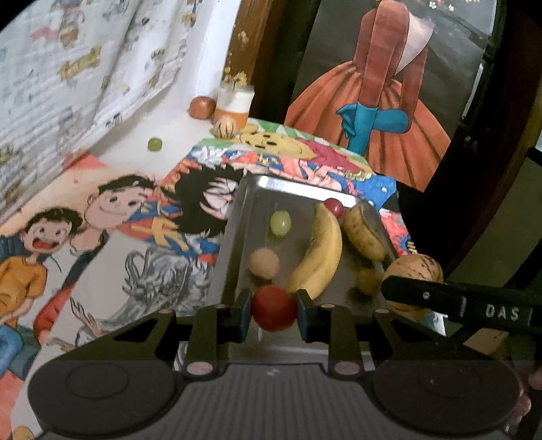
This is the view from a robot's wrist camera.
Which one is closer to the lens, the tan round fruit near 264,263 or the orange-red fruit near 202,106, in this image?
Options: the orange-red fruit | the tan round fruit
the tan round fruit
Tell which is farther away: the white-and-orange jar or the metal tray.
Options: the metal tray | the white-and-orange jar
the white-and-orange jar
Let me know the depth of the yellow banana near 322,250.
Options: 9.0 in | 4.3 in
9.0 in
Could you tell me whether the tan round fruit near 264,263 would fit into a gap 0.47 in wide?
Options: Yes | No
No
Width across the green grape, please.
Options: 1.0 in | 7.9 in | 3.9 in | 1.9 in
1.0 in
Could you figure out which of the darker banana near 362,230 and the striped small fruit near 224,127 is farther away?
Options: the darker banana | the striped small fruit
the striped small fruit
Which is more close to camera, the green grape or the small red tomato?
Options: the small red tomato | the green grape
the small red tomato
